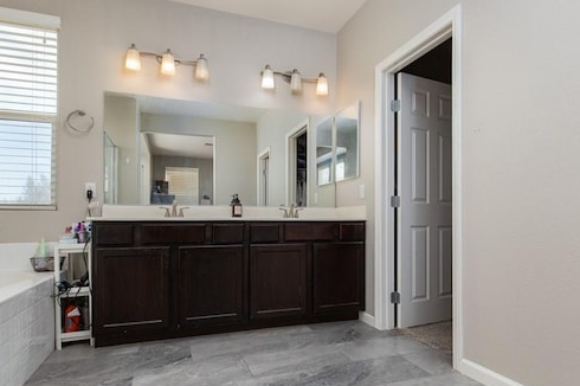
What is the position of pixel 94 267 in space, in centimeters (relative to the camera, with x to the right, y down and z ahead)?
(-128, 49, 225)

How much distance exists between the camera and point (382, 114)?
8.99 ft

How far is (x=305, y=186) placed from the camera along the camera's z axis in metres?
3.29

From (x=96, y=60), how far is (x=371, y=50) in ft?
7.36

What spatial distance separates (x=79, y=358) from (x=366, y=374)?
1.74m

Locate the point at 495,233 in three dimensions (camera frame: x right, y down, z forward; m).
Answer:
(1.05, 0.21, 1.72)

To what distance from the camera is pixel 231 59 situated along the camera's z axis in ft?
10.5

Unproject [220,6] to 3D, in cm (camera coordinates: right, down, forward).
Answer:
(-60, -163, 310)

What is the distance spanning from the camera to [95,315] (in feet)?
7.30

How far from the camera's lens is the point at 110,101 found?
2846mm

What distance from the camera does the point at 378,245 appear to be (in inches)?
107

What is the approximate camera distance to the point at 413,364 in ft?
6.46

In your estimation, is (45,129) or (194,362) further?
(45,129)

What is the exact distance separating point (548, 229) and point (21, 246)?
3311 millimetres

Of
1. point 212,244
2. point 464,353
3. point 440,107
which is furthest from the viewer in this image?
point 440,107

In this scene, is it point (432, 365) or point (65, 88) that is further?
point (65, 88)

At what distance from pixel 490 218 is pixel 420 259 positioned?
112 cm

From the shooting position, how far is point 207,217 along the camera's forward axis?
2.95 meters

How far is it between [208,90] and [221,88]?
0.39 feet

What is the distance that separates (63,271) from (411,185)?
8.92 feet

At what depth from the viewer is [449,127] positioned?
3.00m

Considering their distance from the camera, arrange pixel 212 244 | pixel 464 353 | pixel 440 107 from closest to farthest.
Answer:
pixel 464 353 < pixel 212 244 < pixel 440 107
